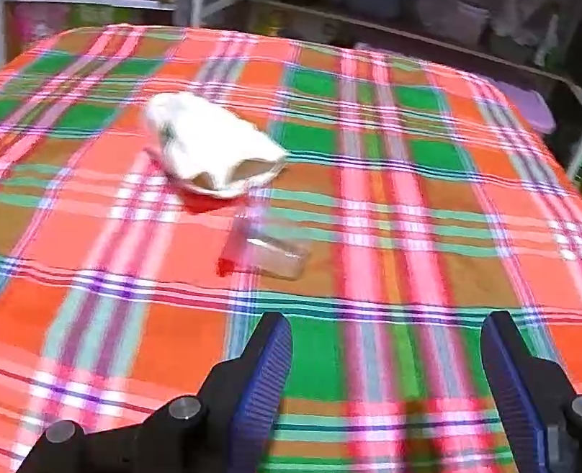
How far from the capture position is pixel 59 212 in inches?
9.78

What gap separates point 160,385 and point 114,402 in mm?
22

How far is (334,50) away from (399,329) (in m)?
0.38

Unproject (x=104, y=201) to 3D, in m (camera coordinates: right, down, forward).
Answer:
(-0.118, -0.019, 0.260)

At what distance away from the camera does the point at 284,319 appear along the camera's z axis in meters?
0.12

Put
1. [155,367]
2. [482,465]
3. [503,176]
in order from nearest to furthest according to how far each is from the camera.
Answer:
[482,465] < [155,367] < [503,176]

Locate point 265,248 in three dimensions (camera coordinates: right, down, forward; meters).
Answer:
(-0.014, 0.007, 0.247)

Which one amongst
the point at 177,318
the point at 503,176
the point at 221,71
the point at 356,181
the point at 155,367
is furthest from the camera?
the point at 221,71

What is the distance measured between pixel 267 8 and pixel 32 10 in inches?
29.86

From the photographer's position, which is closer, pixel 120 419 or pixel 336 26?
pixel 120 419

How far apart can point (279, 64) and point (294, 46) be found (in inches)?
2.06

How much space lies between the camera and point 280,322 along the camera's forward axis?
0.388 feet

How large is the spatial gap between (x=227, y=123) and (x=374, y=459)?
21.8 centimetres

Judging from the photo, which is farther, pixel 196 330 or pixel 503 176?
pixel 503 176

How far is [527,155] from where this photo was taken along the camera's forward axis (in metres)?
0.36

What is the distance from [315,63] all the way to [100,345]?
37.0 cm

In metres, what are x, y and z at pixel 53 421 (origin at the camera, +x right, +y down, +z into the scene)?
(-0.103, 0.076, 0.154)

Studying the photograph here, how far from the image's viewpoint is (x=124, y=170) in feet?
0.93

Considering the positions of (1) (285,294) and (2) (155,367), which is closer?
(2) (155,367)

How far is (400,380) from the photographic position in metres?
0.19

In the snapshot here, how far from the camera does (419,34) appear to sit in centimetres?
106.8

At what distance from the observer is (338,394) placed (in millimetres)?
185

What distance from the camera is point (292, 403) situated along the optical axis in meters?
0.18
